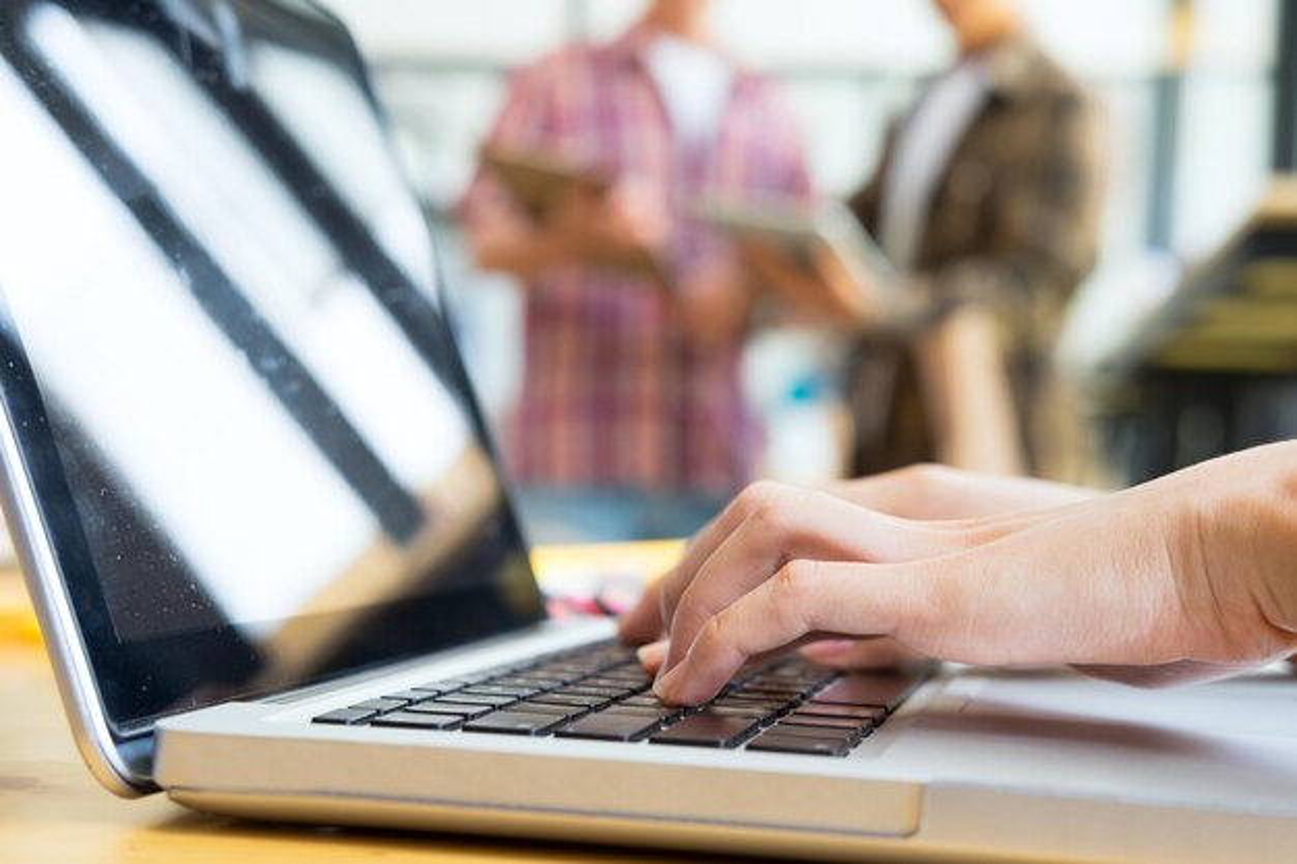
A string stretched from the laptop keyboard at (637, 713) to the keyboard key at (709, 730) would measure 0.8 inches.
